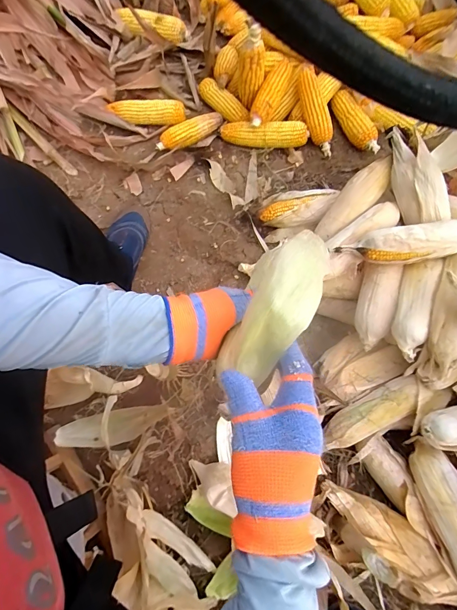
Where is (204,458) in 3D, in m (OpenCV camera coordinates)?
(-0.042, 0.270, 0.593)

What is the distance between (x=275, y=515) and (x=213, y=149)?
32.05 inches

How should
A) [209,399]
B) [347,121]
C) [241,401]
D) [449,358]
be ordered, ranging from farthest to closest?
[347,121]
[209,399]
[449,358]
[241,401]

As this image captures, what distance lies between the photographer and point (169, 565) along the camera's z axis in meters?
0.530

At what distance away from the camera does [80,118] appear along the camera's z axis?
84.7cm

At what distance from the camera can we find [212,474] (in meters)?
0.562

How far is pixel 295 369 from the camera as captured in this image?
0.266 meters

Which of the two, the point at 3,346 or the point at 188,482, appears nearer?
the point at 3,346

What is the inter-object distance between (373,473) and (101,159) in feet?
2.954

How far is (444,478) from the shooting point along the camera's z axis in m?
0.536

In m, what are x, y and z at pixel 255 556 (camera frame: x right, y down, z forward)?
(0.017, 0.158, 0.212)

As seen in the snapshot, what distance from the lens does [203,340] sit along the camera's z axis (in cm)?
32.2

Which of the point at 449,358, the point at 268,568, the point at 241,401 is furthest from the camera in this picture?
the point at 449,358

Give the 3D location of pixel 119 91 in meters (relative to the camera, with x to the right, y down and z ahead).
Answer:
(-0.268, -0.524, 0.832)

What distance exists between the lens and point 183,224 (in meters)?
0.785

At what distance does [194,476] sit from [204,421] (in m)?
0.089

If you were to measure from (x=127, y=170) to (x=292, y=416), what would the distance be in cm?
76.9

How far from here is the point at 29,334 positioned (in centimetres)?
26.9

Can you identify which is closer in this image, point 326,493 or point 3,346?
point 3,346

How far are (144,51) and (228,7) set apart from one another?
0.796ft

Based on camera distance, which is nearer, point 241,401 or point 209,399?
point 241,401

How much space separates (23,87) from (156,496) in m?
0.908

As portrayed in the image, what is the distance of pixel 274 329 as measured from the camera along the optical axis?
0.283 m
